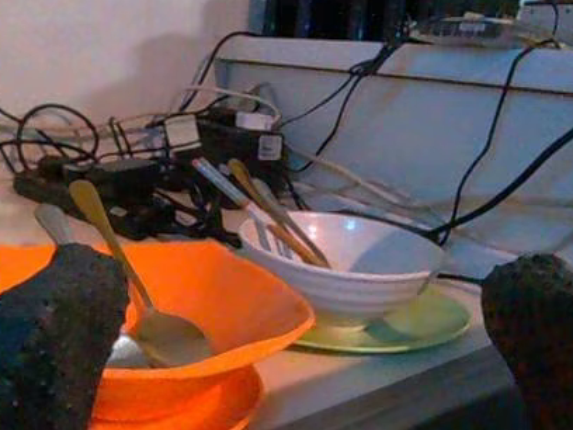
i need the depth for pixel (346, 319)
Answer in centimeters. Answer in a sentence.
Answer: The z-distance from the camera to pixel (346, 319) is 39.6 cm.
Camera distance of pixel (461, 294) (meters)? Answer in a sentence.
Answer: Pixel (461, 294) appears at a camera distance of 0.528 m.
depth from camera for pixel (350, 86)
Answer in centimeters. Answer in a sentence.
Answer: The camera is separated from pixel (350, 86) by 72.1 cm.
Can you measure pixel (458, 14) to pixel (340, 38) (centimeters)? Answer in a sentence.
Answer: The 3D distance between pixel (458, 14) and pixel (340, 38) comes to 19.6 cm.
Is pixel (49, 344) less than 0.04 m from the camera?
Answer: No.
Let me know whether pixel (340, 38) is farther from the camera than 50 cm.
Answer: Yes.
